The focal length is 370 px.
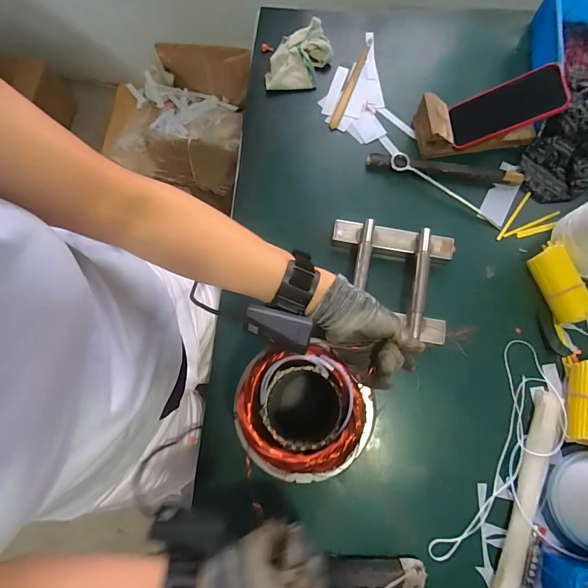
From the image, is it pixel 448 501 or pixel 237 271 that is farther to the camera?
pixel 448 501

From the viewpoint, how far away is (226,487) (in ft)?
1.729

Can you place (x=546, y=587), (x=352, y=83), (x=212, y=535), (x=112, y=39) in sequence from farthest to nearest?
1. (x=112, y=39)
2. (x=352, y=83)
3. (x=546, y=587)
4. (x=212, y=535)

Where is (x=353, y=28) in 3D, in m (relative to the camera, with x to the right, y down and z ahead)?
(0.115, -0.514, 0.709)

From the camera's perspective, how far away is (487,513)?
52.1 centimetres

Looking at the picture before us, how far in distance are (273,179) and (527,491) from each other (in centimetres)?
64.4

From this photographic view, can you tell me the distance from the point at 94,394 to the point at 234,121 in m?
1.103

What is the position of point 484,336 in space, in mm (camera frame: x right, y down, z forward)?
(304, 68, 584)

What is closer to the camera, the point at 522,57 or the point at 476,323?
the point at 476,323

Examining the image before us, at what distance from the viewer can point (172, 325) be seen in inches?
16.95

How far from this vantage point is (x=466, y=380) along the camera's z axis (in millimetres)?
574

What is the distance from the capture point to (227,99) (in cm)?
119.5

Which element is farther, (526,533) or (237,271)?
(526,533)

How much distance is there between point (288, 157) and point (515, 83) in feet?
1.262

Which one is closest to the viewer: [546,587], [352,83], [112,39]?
[546,587]

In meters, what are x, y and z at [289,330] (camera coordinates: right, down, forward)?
(-0.005, 0.035, 0.352)

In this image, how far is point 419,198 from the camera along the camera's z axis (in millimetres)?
637

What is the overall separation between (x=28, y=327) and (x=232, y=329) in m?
0.387

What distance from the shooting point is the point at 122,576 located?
1.082 ft

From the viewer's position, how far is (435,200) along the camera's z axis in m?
0.629

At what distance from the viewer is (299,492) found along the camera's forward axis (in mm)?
525

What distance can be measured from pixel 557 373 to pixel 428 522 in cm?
29.7

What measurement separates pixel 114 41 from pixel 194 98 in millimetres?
362
